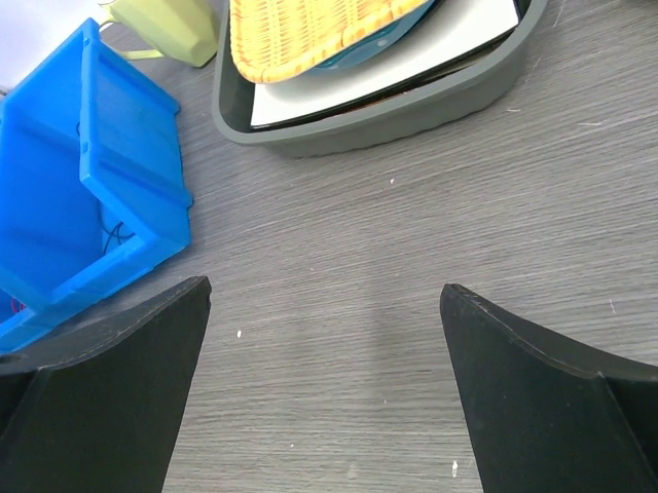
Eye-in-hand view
Between pixel (x=506, y=471) and pixel (x=459, y=252), the one that comes first in depth is pixel (x=506, y=471).
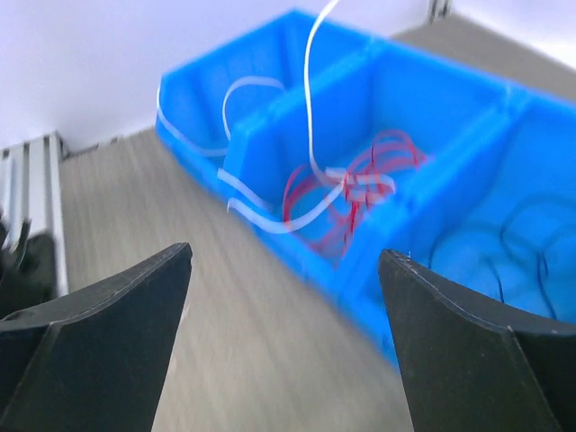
Between pixel (x=85, y=298) and pixel (x=446, y=136), the one that comes first in depth is pixel (x=85, y=298).
